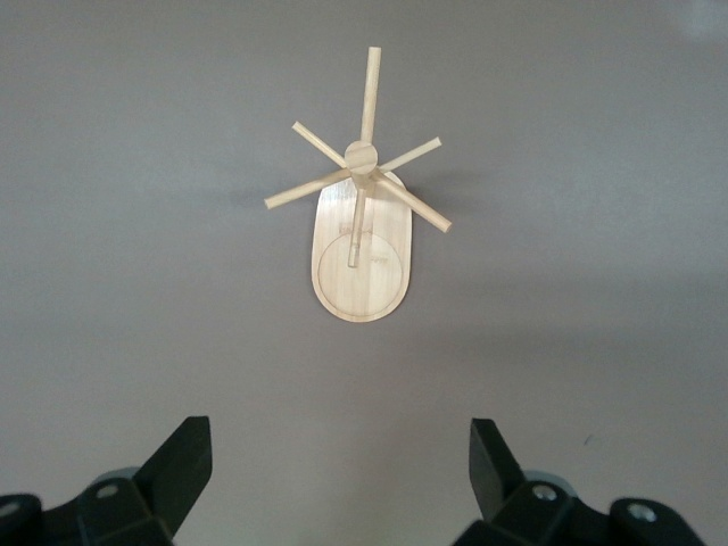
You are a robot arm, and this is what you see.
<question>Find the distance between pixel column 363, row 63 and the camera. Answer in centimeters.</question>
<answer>59.3</answer>
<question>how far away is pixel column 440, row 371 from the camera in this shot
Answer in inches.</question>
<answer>25.4</answer>
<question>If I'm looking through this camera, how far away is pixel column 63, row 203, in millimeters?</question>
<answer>616</answer>
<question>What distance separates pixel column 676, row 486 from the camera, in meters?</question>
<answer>0.666</answer>
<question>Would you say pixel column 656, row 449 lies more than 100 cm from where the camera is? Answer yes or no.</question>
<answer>no</answer>
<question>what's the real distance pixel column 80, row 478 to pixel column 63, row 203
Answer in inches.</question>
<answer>16.4</answer>
